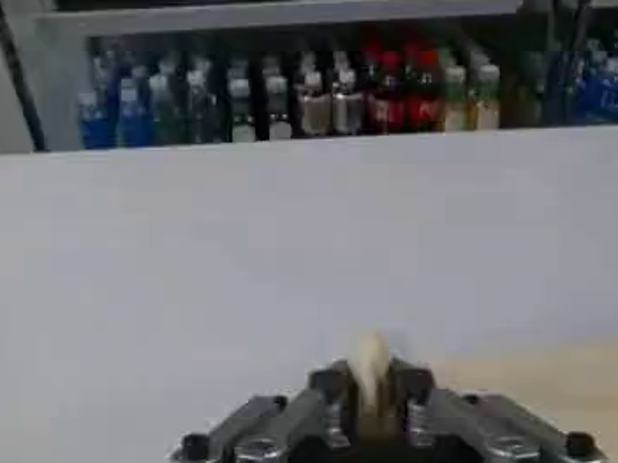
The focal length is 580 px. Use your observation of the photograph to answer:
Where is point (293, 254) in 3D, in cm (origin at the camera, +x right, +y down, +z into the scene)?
(-0.8, 1.2, 30.3)

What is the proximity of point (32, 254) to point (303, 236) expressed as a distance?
144 mm

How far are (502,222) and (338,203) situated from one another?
0.308 ft

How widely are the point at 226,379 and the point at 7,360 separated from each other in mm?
96

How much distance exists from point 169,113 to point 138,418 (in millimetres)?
979

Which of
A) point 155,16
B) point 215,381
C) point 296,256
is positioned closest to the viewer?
point 215,381

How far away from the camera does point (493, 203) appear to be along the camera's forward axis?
0.34m

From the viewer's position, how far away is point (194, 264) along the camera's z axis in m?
0.30

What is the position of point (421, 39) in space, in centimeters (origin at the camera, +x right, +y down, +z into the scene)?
(24.3, -41.1, 124.3)

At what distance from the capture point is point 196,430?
0.21 m

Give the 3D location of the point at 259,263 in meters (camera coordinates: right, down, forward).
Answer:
(-0.025, 0.016, 0.299)

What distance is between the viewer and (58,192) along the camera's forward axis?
0.37 metres

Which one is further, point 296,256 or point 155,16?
point 155,16

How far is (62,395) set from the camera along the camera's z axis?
232 millimetres

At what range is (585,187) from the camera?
1.133ft

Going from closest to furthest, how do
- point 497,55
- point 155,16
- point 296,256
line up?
point 296,256 → point 155,16 → point 497,55

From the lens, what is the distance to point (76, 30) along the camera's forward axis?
1056mm

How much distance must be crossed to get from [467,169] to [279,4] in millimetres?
773

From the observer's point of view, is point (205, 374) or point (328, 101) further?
point (328, 101)

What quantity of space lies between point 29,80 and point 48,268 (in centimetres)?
86.0

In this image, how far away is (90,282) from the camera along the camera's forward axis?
0.956 feet

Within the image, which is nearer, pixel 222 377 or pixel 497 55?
pixel 222 377

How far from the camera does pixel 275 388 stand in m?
0.23
